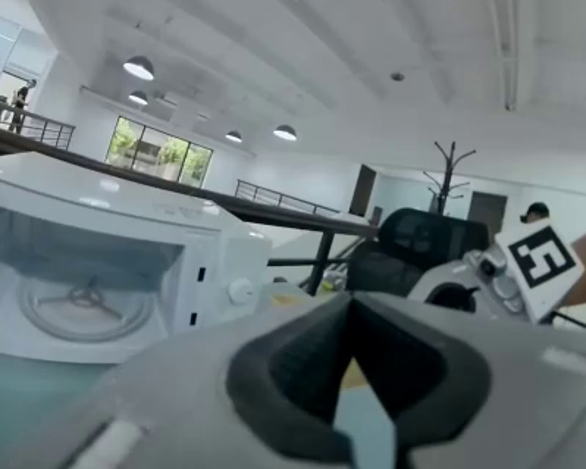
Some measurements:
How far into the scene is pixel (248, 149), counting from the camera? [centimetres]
~692.0 cm.
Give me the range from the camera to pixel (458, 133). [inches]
~127.7 in.
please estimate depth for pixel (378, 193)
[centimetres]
~568.6 cm.
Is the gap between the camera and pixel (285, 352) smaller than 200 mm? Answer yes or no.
Yes.
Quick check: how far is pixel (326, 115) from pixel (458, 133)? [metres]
~3.485 m.
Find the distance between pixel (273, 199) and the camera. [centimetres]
~685.1 cm.
